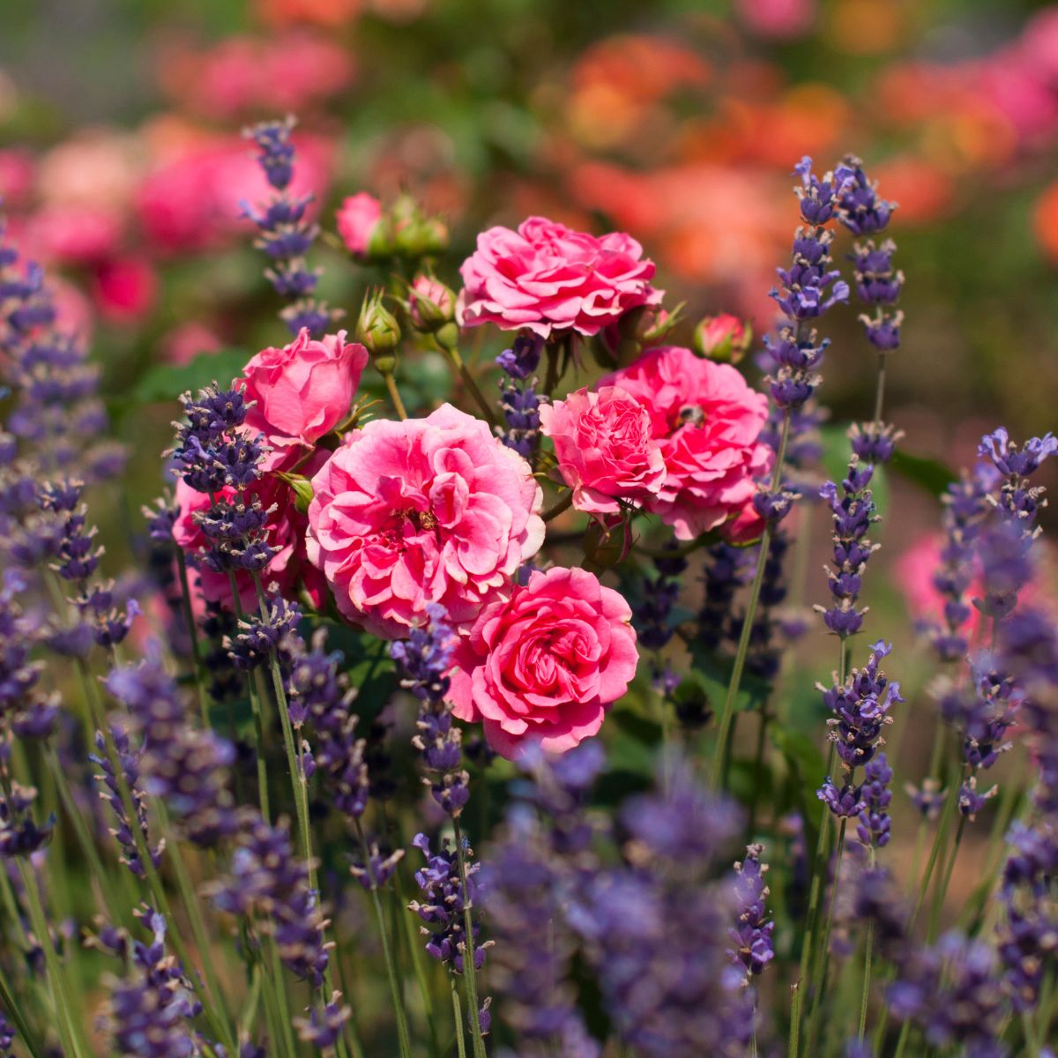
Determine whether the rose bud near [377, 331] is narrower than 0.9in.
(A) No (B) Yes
(B)
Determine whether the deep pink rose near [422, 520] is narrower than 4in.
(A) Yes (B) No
(A)
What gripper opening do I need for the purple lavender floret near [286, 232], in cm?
1.7cm
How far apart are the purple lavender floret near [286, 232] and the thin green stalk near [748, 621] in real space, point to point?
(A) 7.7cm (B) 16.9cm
(B)
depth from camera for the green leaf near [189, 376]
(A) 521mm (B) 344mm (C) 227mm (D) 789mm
(A)
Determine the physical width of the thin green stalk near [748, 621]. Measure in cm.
0.2cm
